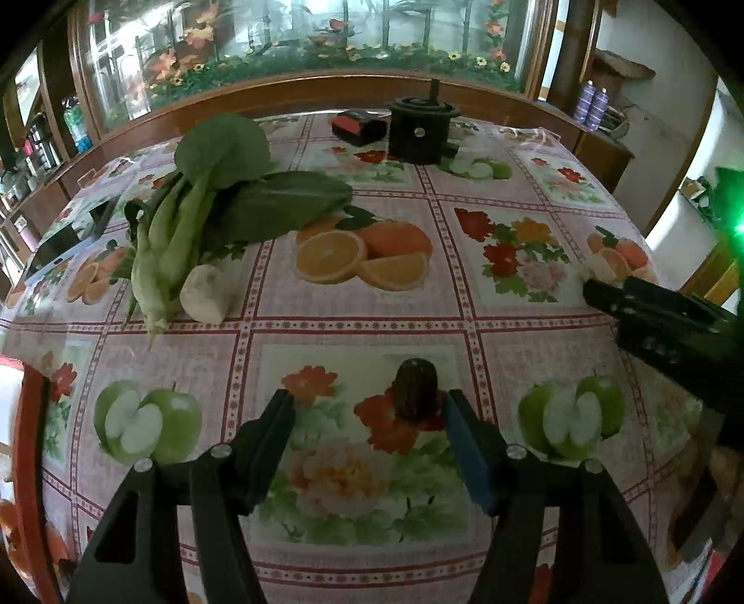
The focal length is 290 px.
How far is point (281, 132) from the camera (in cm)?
28.1
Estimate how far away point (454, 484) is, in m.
0.106
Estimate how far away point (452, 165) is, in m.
0.248
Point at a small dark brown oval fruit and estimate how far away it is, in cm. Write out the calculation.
Position in the image: (414, 386)
Edges: (414, 358), (416, 421)
Size in the image = √((416 - 414)² + (421 - 358)²) = 63 px
True size ≈ 2.7 cm
Depth = focal length × true size / size in the image = 290 × 2.7 / 63 = 12.4 cm
